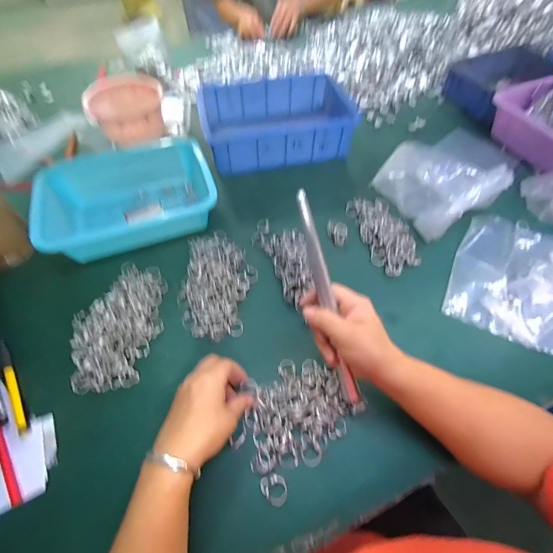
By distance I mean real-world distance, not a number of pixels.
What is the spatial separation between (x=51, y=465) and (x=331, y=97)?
79.4cm

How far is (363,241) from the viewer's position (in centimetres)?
50.3

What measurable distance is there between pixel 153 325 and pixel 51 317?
6.19 inches

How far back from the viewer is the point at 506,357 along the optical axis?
0.396 m

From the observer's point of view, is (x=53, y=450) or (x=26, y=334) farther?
(x=26, y=334)

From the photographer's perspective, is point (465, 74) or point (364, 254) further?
point (465, 74)

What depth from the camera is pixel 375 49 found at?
79.4cm

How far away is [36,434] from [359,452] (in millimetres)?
380

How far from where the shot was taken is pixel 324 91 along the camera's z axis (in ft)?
2.238

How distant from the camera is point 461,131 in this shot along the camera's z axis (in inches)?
26.33

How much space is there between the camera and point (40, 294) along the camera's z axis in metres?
0.454

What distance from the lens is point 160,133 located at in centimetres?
61.9

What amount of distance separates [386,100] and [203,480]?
85.4cm

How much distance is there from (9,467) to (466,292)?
622mm

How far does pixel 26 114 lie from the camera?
0.713 meters

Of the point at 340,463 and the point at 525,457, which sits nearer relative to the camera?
the point at 525,457

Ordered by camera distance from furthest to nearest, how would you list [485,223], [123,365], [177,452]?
[485,223], [123,365], [177,452]

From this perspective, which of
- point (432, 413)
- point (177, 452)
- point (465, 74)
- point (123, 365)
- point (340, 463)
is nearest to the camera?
point (177, 452)

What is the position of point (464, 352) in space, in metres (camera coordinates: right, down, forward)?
(0.255, 0.102, 0.406)

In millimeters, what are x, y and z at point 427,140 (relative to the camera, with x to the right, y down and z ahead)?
(342, -308, 677)

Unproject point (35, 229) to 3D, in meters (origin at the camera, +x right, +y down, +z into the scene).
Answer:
(-0.343, -0.067, 0.427)

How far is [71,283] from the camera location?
468 mm

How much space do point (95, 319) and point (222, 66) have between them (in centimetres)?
76.1
